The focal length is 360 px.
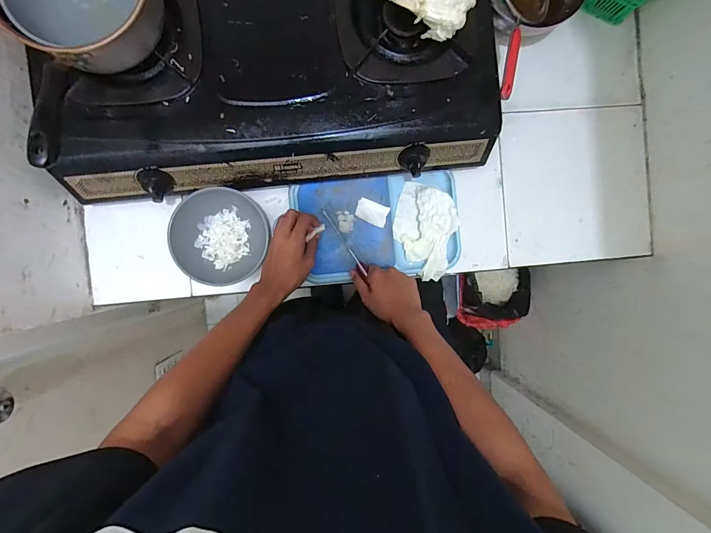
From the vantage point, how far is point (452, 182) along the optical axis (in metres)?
0.664

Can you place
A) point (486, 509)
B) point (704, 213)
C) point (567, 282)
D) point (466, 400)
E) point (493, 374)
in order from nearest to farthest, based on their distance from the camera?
point (486, 509) → point (466, 400) → point (704, 213) → point (567, 282) → point (493, 374)

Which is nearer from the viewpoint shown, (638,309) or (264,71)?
(264,71)

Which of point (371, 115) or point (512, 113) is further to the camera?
point (512, 113)

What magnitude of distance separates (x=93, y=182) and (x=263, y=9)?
369 mm

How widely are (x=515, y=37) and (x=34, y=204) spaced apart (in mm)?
787

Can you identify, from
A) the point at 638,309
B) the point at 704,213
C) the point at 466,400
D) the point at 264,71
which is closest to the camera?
the point at 466,400

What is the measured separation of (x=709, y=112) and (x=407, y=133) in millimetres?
493

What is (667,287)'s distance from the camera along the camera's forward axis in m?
0.690

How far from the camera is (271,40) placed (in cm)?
54.6

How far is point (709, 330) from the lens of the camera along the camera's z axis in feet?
2.093

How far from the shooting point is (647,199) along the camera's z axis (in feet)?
2.279

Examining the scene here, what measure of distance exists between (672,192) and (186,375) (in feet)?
2.753

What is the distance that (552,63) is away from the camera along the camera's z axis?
0.686m

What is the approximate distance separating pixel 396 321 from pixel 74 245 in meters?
0.559

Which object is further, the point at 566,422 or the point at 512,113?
the point at 566,422

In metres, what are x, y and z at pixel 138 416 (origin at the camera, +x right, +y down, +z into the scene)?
(-0.207, 0.143, 0.347)

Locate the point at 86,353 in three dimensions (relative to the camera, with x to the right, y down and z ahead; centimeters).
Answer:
(-54.5, 17.7, 73.6)

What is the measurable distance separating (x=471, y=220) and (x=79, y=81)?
659 mm

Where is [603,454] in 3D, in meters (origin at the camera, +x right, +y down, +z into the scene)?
(0.604, 0.458, 0.886)

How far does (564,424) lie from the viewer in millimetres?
1006

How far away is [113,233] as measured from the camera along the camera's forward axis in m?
0.662

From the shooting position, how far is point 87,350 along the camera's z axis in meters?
0.737
